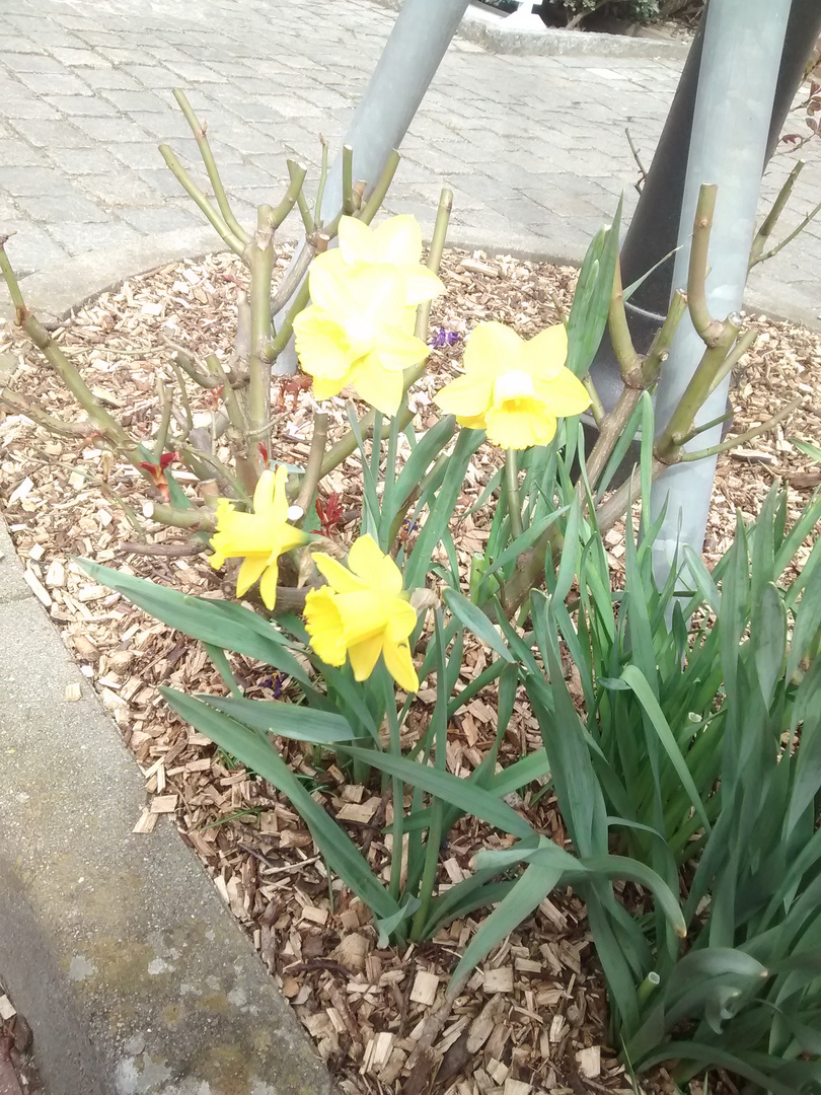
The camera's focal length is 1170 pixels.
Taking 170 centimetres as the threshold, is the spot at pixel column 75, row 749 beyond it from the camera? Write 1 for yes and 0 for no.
0
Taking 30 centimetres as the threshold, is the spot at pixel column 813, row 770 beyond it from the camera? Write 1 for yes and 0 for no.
1
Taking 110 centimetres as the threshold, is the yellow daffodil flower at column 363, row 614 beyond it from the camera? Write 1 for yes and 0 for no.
0
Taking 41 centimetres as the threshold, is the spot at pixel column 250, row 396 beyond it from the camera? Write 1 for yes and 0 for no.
1
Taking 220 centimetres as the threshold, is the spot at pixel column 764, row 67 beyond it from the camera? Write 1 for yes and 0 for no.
0
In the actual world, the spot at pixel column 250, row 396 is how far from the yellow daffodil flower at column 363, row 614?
298 millimetres.
